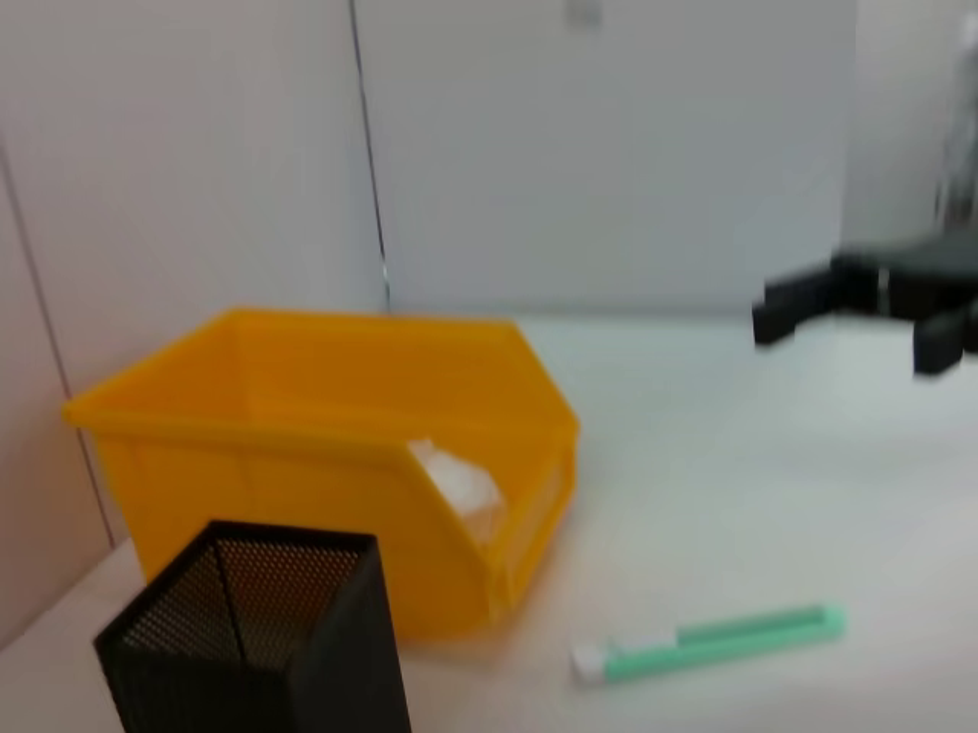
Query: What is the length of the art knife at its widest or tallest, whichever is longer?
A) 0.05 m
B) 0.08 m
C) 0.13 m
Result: C
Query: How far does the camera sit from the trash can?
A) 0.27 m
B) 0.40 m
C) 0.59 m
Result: B
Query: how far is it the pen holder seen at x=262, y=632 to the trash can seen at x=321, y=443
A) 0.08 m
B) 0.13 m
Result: A
